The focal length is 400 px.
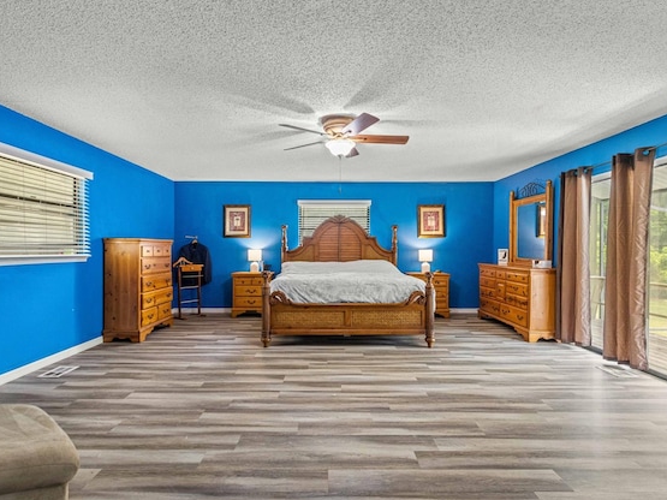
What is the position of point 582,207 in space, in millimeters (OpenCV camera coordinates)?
(3068, -525, 4969)

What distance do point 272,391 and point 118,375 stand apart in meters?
1.60

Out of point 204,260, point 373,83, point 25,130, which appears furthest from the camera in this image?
point 204,260

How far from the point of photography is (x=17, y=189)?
3.84 meters

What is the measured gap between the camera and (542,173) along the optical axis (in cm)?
608

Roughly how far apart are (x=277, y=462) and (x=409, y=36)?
263cm

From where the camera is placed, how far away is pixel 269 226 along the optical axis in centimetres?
761

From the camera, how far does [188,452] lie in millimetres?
2420

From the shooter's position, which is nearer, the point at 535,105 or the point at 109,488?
the point at 109,488

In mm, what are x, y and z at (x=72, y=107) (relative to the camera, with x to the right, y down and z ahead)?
(-2353, -1284, 3614)

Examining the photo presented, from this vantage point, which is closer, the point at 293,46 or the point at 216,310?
the point at 293,46

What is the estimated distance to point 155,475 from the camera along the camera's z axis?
218 cm

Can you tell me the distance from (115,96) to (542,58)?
3.27 metres

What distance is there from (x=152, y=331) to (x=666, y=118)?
6.62 m

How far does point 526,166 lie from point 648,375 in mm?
3469

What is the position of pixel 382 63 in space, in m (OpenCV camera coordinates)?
(0.34, -1.27, 2.75)

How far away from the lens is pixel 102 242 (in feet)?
17.5

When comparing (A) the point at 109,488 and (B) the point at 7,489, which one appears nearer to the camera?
(B) the point at 7,489

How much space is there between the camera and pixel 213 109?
3673 mm

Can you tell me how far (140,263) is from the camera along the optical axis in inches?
209

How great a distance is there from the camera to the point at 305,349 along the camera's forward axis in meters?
4.98

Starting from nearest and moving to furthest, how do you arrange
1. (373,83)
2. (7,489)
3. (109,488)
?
(7,489) → (109,488) → (373,83)

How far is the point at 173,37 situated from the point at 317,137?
2289 mm
